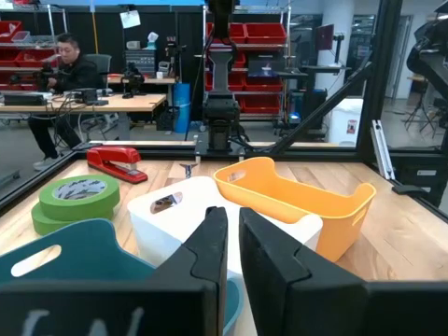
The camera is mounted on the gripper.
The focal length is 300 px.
The green tape roll @ (77, 197) left of the gripper?
[A] Yes
[B] No
A
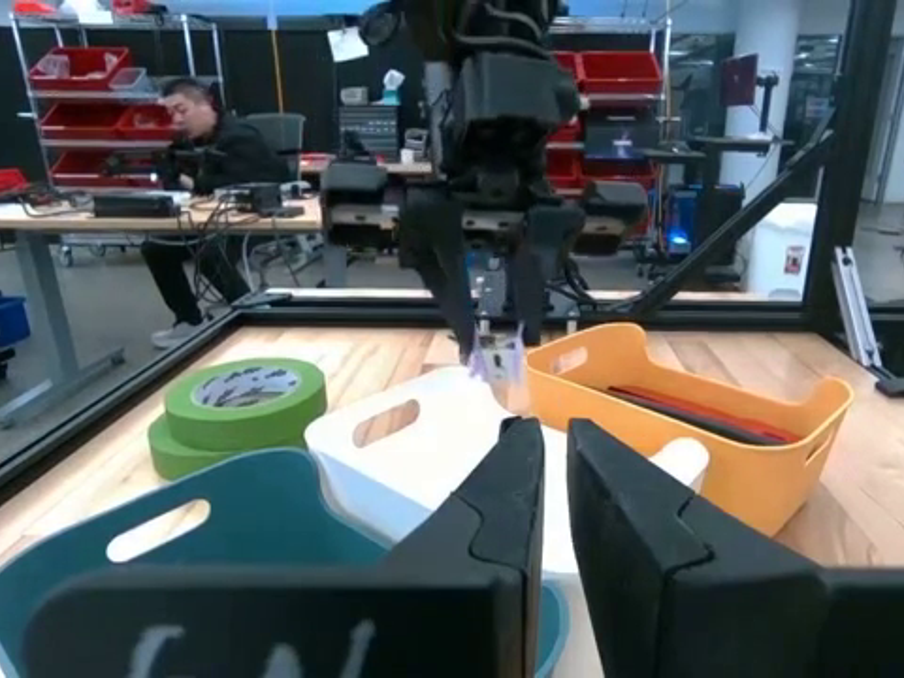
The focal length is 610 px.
The green tape roll @ (243, 405) left of the gripper?
[A] Yes
[B] No
A
